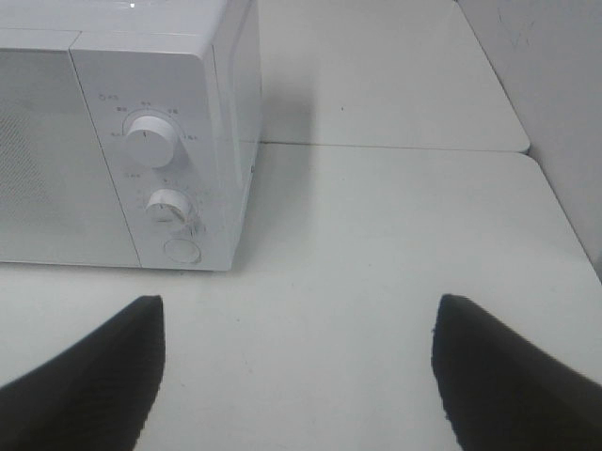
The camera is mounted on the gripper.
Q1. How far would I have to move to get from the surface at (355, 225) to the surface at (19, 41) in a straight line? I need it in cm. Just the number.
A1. 37

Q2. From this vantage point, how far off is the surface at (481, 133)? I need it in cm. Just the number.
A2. 69

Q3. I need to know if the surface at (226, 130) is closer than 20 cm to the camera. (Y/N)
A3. N.

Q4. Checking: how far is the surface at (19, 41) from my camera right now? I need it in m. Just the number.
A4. 0.33

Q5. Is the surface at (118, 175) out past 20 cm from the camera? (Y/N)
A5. Y.

